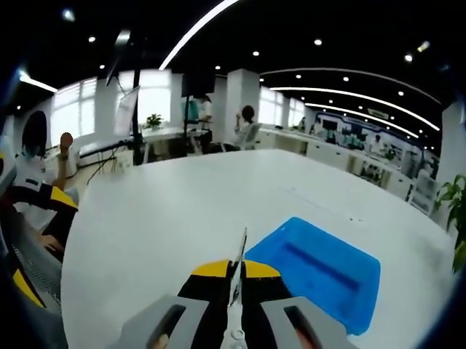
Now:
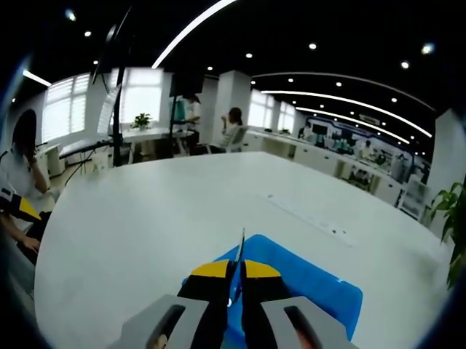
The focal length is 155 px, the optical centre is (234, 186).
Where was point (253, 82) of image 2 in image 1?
[262, 79]
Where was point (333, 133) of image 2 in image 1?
[342, 128]
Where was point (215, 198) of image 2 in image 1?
[244, 191]
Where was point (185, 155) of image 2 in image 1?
[199, 153]
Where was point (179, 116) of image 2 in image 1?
[192, 116]
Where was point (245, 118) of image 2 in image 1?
[256, 115]
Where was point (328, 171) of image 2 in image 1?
[340, 167]
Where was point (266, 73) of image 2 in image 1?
[274, 70]
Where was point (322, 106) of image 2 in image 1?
[330, 101]
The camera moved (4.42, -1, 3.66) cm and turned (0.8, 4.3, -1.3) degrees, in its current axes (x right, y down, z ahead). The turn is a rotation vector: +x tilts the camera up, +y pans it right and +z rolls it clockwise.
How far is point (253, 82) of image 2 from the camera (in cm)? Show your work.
Match in image 1: (262, 79)
Lens distortion: too large to triangulate
Depth ≈ 418.8 cm
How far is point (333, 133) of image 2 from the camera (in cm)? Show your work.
Match in image 1: (342, 128)
Lens distortion: too large to triangulate
Depth ≈ 429.6 cm
